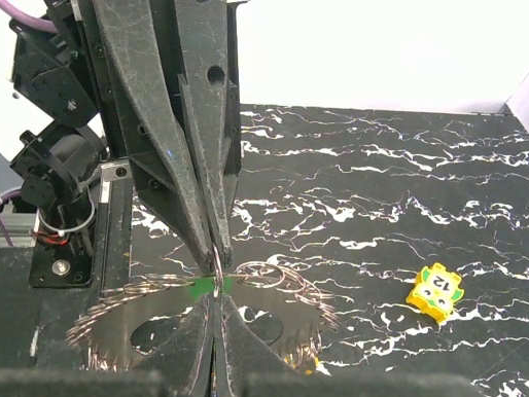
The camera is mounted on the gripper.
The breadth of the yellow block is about 5.3 centimetres.
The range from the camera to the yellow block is 49.4 centimetres.
